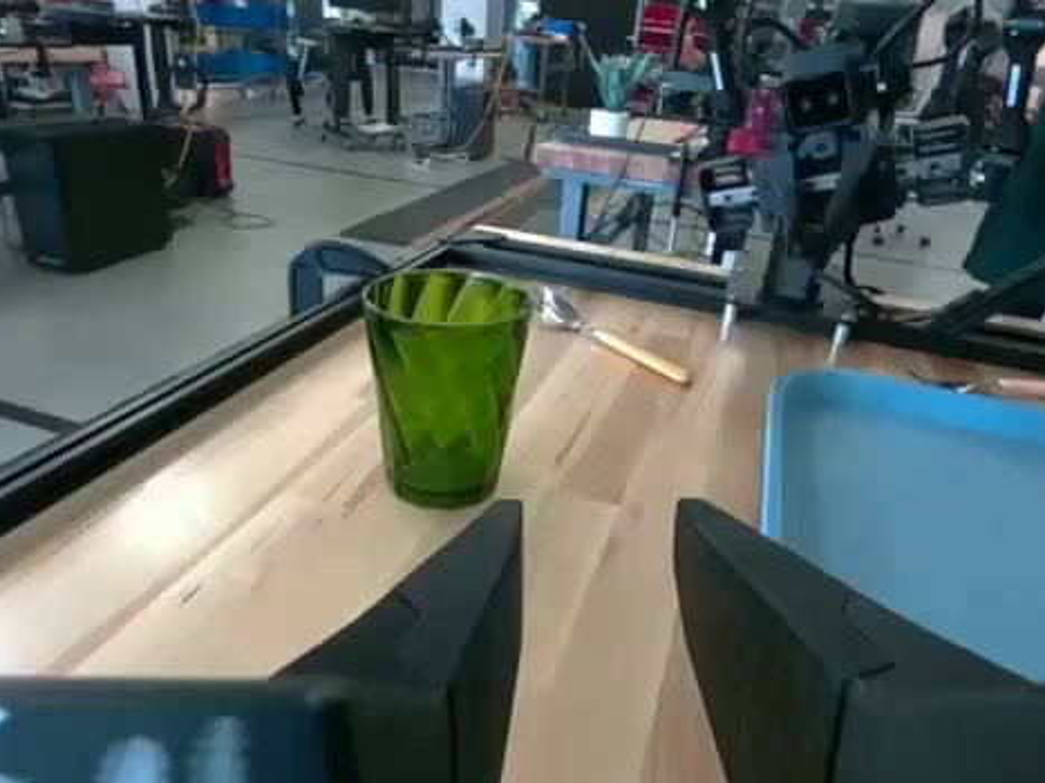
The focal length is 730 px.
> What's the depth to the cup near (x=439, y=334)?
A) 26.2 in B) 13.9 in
B
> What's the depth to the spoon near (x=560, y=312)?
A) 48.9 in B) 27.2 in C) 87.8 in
B
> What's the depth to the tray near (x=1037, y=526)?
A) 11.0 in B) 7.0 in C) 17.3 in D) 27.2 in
C
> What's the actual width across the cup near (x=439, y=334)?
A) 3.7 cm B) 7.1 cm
B
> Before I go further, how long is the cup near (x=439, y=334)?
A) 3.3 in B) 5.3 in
B
